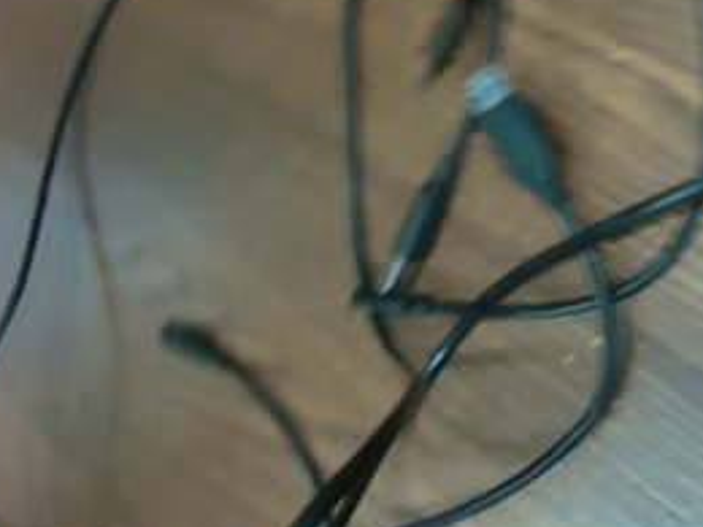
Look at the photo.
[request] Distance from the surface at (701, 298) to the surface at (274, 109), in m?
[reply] 0.181
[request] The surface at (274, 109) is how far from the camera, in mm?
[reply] 349
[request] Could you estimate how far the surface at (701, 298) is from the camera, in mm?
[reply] 242
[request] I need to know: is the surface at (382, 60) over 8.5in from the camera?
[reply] Yes.
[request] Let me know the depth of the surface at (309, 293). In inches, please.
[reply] 13.5
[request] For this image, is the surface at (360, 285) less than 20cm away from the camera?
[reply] No.
